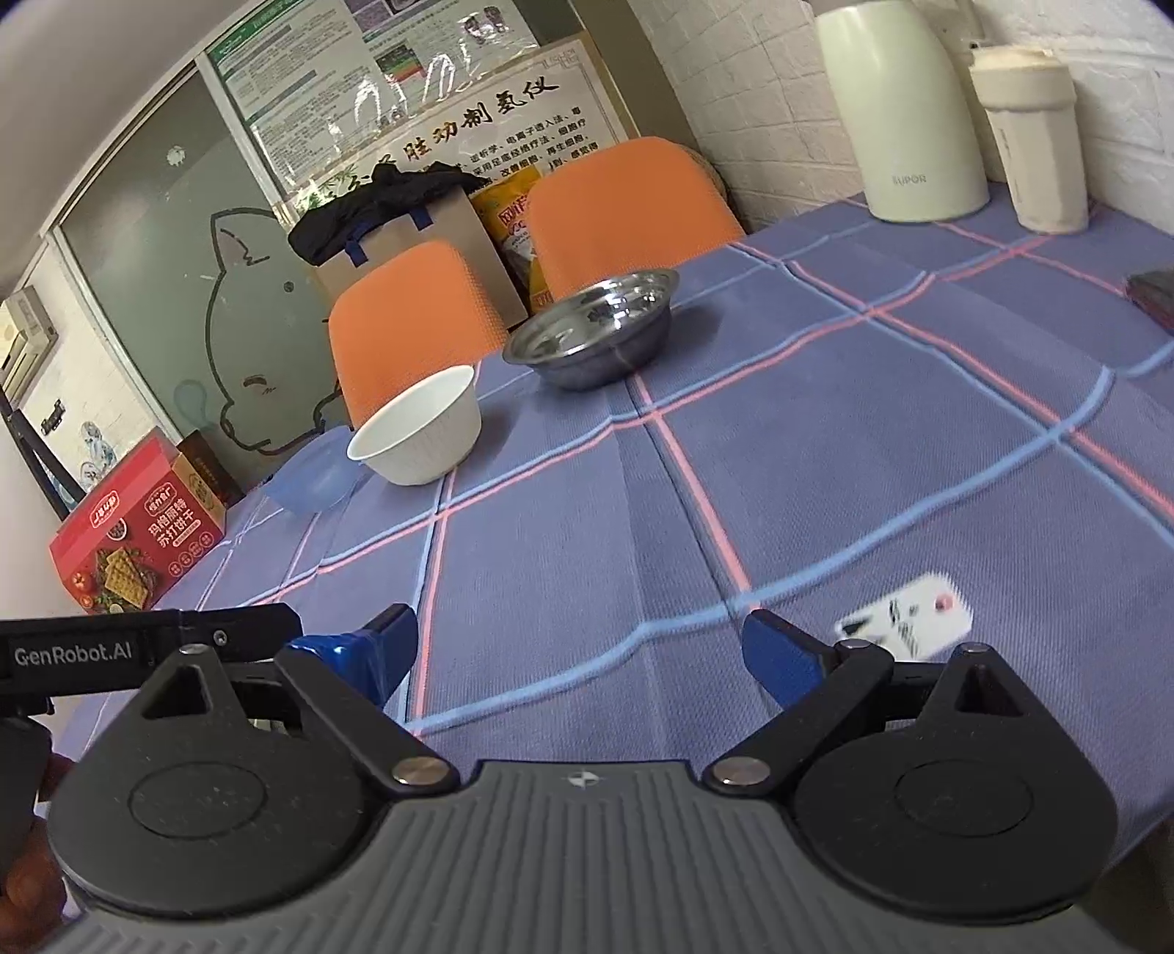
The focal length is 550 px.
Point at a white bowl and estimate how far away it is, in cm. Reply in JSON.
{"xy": [425, 428], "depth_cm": 35.0}
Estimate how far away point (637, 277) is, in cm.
41.2
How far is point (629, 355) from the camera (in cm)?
36.5
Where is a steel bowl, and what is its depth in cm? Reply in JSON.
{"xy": [605, 349], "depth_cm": 35.1}
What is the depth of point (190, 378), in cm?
145.8
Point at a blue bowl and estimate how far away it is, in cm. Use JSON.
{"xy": [320, 475], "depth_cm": 45.7}
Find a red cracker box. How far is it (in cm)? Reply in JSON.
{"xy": [152, 518], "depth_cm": 49.8}
